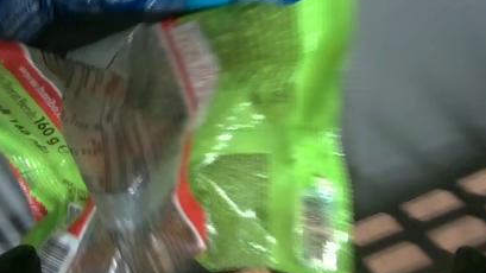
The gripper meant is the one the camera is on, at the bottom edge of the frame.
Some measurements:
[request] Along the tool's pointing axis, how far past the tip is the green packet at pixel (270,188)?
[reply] 0.08 metres.
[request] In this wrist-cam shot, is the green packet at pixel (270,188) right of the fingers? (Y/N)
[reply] Y.
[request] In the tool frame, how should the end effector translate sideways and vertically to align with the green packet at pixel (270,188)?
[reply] 0.02 metres right / 0.03 metres down.
